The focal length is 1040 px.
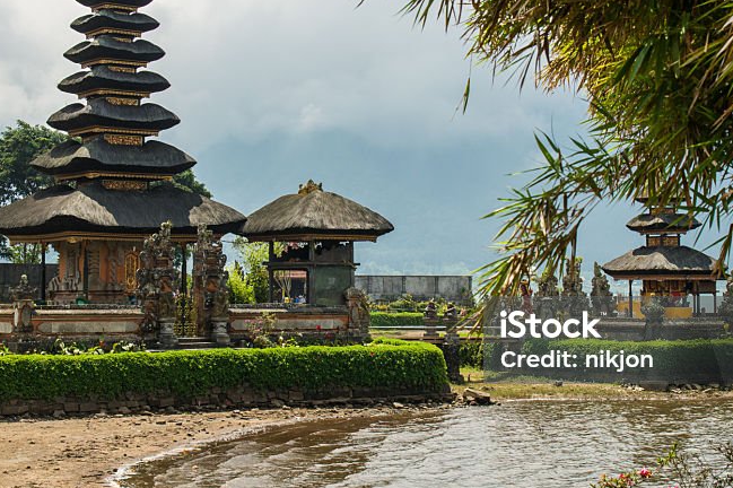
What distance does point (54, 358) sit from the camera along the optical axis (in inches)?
917

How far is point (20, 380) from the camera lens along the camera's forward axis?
22585 mm

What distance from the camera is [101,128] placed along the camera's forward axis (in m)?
38.1

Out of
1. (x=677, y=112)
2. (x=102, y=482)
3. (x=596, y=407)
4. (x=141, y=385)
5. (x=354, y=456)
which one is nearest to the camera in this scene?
(x=677, y=112)

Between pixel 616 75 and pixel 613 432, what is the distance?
19.5 m

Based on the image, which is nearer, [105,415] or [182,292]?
[105,415]

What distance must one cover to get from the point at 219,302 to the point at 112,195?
10328 millimetres

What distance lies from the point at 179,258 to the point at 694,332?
144ft

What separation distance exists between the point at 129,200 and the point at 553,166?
32271 millimetres

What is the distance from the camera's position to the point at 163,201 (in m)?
37.6

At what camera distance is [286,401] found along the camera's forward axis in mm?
26412

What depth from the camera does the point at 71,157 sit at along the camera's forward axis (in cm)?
3709

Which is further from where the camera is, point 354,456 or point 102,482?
point 354,456

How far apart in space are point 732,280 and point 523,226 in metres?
35.1

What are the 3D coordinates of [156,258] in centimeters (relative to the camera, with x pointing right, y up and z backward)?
(-566, -38, -2813)

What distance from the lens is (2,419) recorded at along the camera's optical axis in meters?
22.0

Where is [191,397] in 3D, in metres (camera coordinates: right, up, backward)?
(-4.18, -3.65, -25.05)

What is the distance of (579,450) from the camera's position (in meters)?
21.6

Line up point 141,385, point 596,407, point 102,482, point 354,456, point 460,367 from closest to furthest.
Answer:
point 102,482, point 354,456, point 141,385, point 596,407, point 460,367

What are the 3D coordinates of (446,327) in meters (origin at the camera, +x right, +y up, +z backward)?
(2.95, -3.05, -38.45)

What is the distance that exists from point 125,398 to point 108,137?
16.8 meters

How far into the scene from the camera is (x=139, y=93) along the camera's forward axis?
1540 inches

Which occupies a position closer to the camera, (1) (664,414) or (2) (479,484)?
(2) (479,484)
